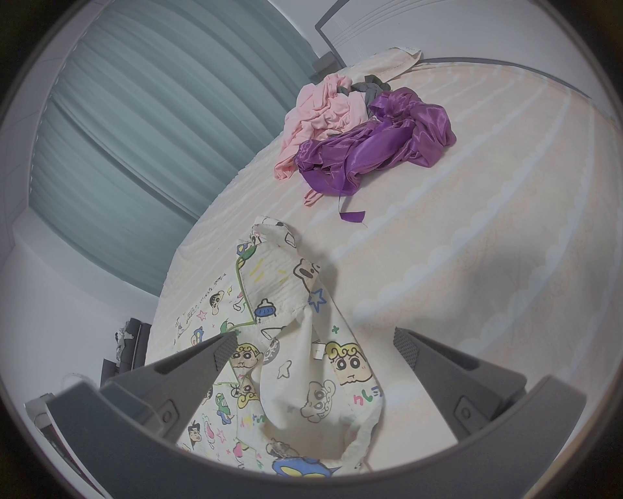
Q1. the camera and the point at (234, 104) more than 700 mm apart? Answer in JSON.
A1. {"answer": true}

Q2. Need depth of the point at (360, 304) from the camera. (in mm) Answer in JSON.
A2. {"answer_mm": 154}

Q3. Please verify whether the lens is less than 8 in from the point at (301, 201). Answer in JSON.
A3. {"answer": false}

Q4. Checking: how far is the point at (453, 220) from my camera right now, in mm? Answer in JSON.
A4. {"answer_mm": 134}

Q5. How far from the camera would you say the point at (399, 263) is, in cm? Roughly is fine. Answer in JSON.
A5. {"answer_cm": 15}

